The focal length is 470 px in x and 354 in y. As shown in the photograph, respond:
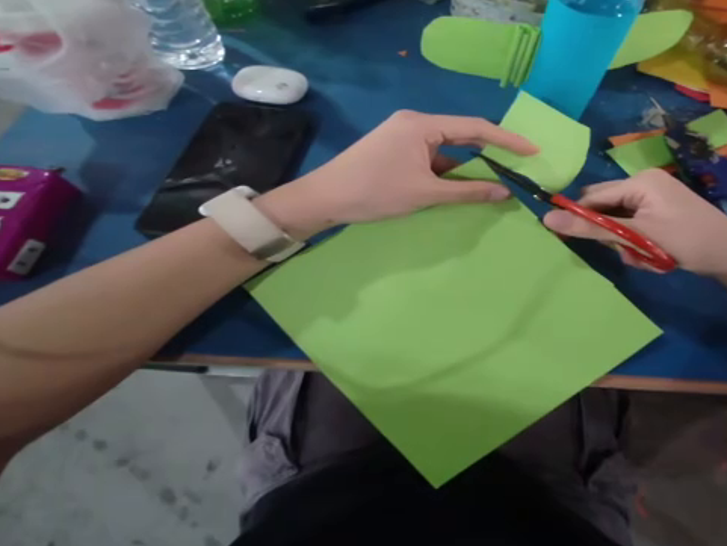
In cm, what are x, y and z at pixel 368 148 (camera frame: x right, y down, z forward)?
(0.3, -9.8, 27.9)

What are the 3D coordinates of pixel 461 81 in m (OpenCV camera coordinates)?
(0.089, -0.238, 0.407)

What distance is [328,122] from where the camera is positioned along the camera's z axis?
41.5 cm

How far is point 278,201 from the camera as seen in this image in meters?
0.289

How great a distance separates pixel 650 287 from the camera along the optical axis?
1.049ft

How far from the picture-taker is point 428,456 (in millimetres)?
326

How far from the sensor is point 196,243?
28.8cm

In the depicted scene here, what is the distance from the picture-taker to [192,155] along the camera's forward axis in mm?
515

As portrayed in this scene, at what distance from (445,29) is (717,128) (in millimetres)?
289

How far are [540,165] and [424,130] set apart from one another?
3.35 inches

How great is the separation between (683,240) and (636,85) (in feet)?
0.964

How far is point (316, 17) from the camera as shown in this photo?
18.30 inches

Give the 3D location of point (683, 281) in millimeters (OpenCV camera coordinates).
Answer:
(237, 12, 313)

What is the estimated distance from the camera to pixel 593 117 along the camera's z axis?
397mm

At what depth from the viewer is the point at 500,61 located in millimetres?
335

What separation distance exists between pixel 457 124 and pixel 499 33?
127mm
